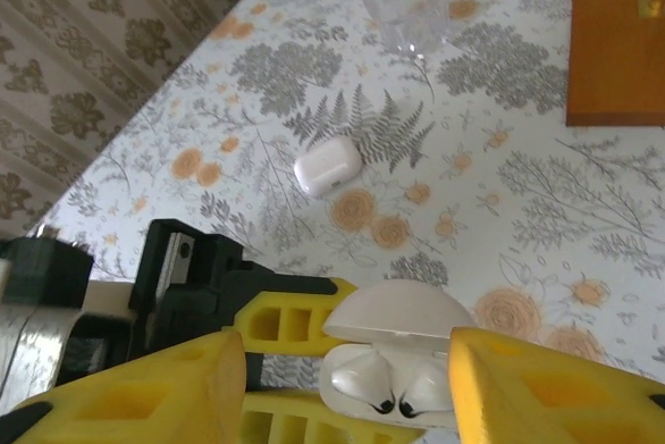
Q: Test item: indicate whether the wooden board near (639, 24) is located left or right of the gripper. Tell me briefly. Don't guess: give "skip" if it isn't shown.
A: It's right for the wooden board near (639, 24).
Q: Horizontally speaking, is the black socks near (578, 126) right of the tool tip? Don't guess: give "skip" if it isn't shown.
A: skip
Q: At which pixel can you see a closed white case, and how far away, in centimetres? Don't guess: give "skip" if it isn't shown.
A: (328, 166), 38.5 cm
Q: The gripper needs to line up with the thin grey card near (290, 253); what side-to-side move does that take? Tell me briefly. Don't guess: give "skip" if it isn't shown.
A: skip
